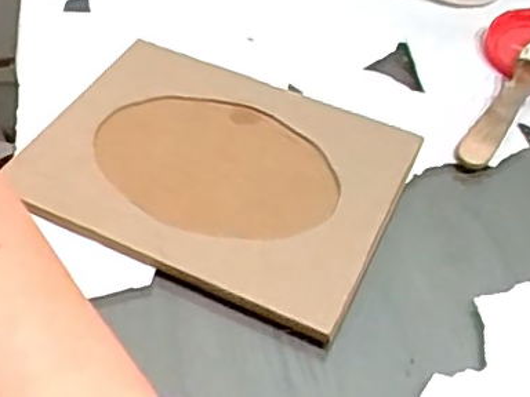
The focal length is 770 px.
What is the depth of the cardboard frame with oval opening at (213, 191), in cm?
42.1
